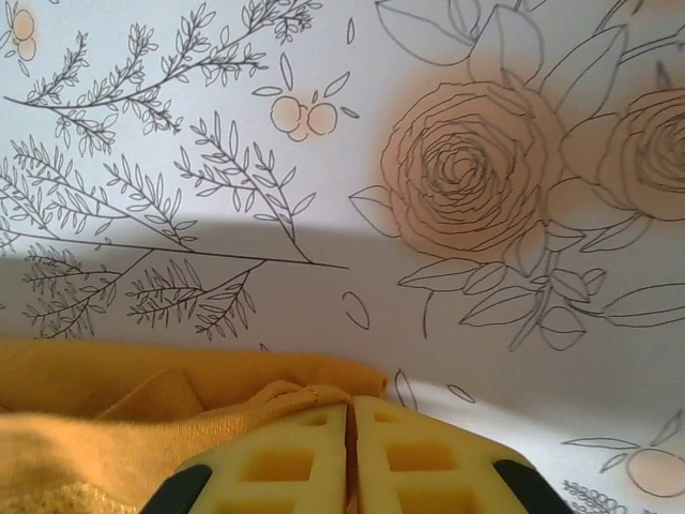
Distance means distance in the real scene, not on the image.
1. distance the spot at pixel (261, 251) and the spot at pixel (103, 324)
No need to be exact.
approx. 68 millimetres
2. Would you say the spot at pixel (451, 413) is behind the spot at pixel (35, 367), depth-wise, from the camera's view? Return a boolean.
false
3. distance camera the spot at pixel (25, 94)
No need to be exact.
approx. 142 millimetres
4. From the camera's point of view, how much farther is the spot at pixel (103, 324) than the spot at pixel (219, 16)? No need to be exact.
approx. 27 millimetres
